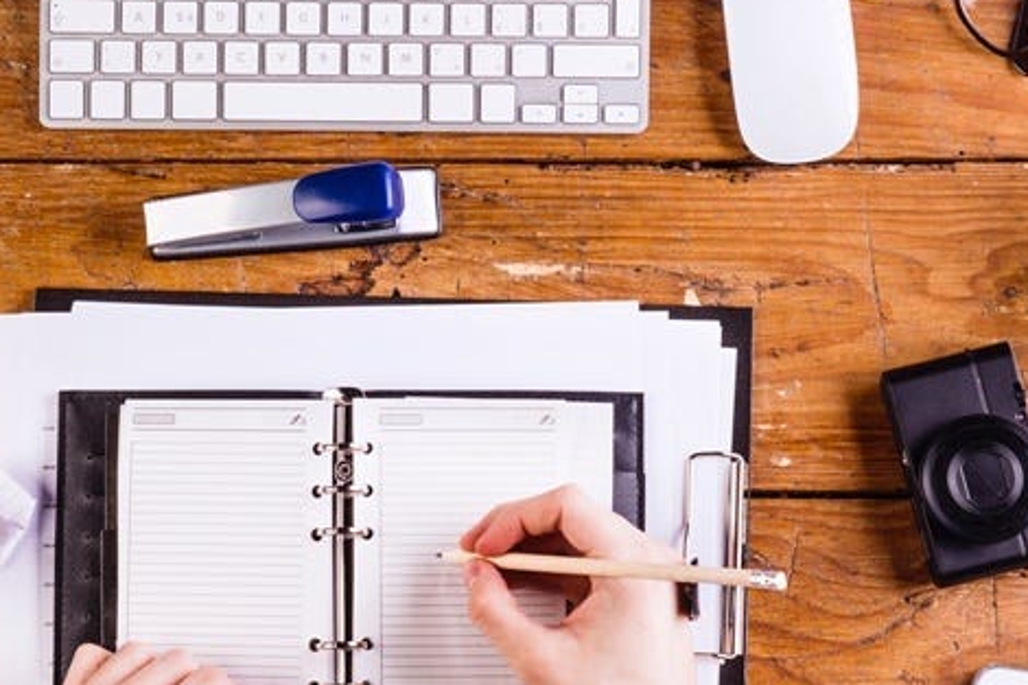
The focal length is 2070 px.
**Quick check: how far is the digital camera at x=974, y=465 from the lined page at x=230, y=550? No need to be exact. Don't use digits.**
thirteen inches

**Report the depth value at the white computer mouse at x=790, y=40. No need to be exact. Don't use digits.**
thirty-seven inches

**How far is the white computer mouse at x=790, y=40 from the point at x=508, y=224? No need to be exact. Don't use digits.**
six inches

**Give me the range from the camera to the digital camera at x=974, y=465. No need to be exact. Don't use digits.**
thirty-seven inches

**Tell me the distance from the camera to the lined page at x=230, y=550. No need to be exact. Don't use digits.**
thirty-seven inches

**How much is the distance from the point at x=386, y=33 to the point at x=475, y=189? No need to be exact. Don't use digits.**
three inches

